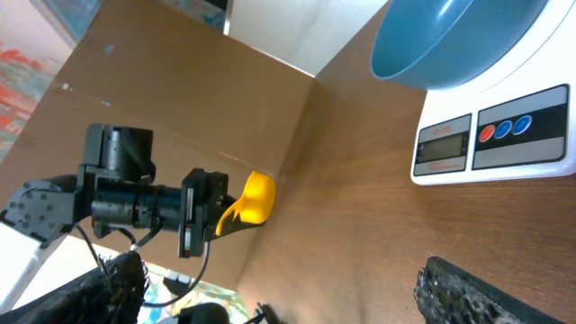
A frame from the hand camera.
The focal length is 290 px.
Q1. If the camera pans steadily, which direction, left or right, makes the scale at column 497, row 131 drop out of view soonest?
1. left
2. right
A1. 1

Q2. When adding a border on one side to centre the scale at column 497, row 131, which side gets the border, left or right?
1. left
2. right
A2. 2

